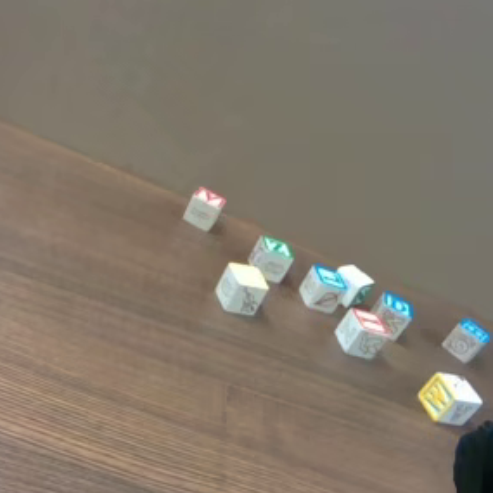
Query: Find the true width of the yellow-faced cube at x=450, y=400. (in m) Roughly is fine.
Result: roughly 0.04m
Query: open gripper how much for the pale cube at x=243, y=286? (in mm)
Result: The pale cube at x=243, y=286: about 39mm.
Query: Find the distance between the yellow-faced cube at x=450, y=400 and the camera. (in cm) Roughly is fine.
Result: 45cm.
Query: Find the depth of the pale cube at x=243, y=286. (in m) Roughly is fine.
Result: Close to 0.46m.
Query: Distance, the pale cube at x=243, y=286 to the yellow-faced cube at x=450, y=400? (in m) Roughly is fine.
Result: I'd say 0.19m.
